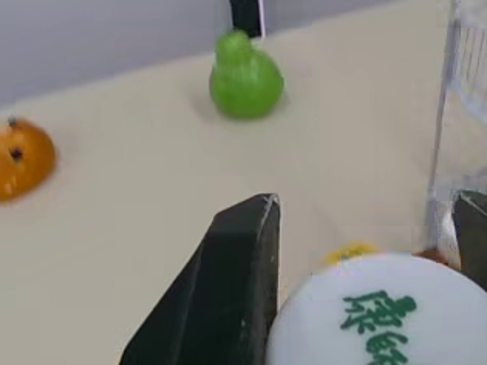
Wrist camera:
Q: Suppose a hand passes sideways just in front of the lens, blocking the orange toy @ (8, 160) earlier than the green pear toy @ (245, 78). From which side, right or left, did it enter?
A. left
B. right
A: A. left
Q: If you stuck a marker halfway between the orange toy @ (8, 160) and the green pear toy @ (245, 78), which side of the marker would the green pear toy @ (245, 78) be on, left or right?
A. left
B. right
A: B. right
